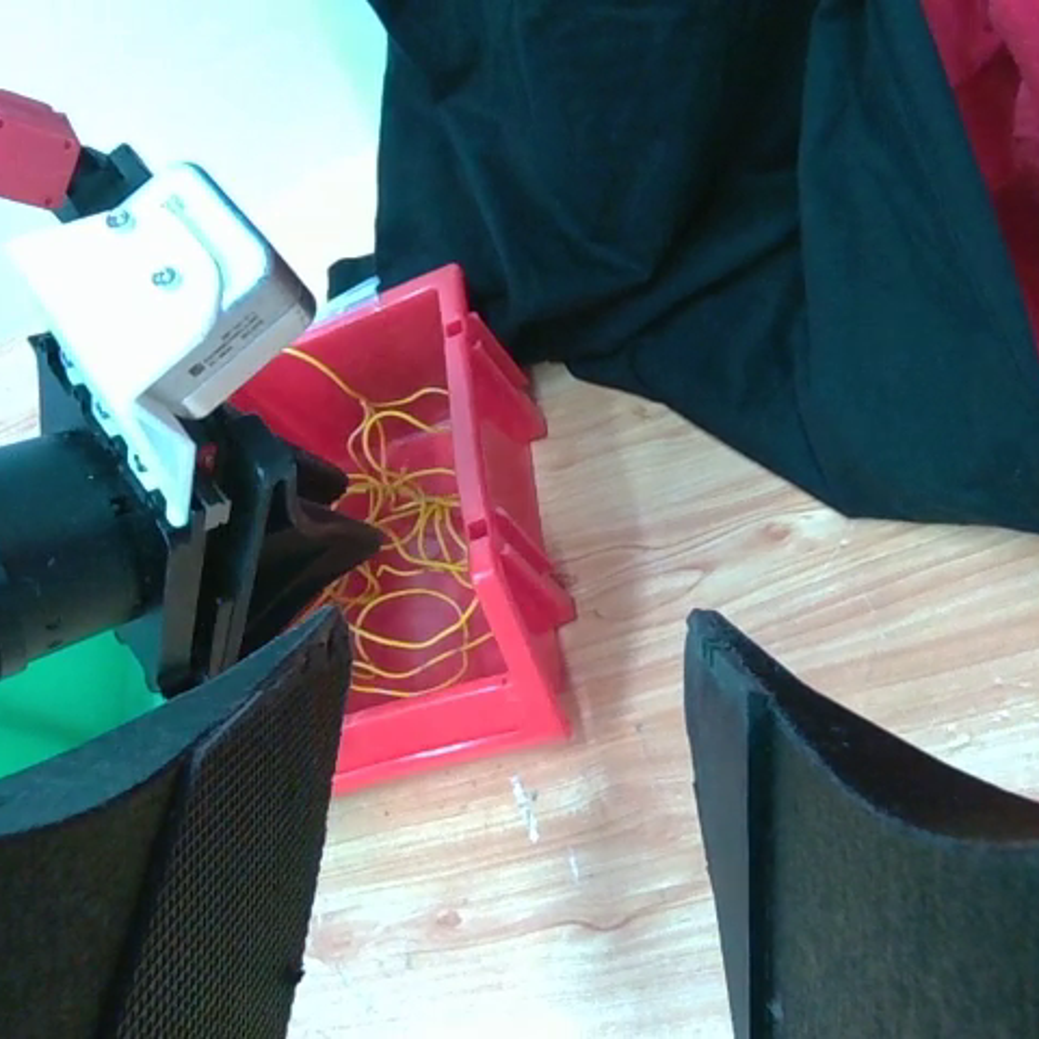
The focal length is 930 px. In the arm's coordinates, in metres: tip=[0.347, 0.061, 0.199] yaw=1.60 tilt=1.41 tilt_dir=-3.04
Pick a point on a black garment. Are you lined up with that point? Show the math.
Black garment: pixel (682, 167)
Where the gripper would land if lowered straight down: (777, 846)
Error right in the image ≈ 0.010 m, ignoring height (the point only appears left of the landing spot because of the viewpoint)
Error up in the image ≈ 0.221 m
Image right, in the arm's axes = (cos(yaw), sin(yaw)) = (cos(1.60), sin(1.60)) = (-0.029, 1.000)
Image up, in the arm's axes = (-sin(yaw), cos(yaw)) = (-1.000, -0.029)
Move = error right · image right + error up · image up = 0.010 · (-0.029, 1.000) + 0.221 · (-1.000, -0.029) = (-0.221, 0.004) m
Goal = tip + move = (0.347, 0.061) + (-0.221, 0.004) = (0.126, 0.065) m
Distance to move = √((-0.221)² + 0.004²) = 0.221 m
Lined up (within 0.02 m)? 0.221 ≥ 0.02, so no
